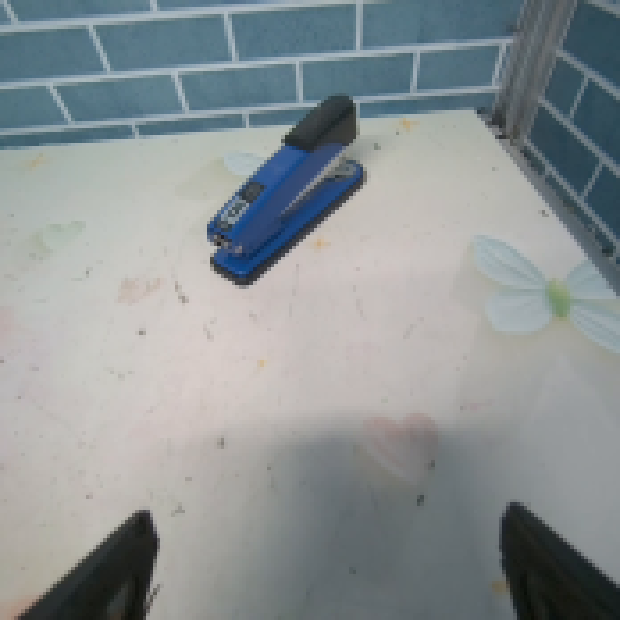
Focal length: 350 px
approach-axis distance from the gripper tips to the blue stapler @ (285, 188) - 7.4 inches
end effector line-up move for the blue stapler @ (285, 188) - 1.0 inches to the left, 2.3 inches up
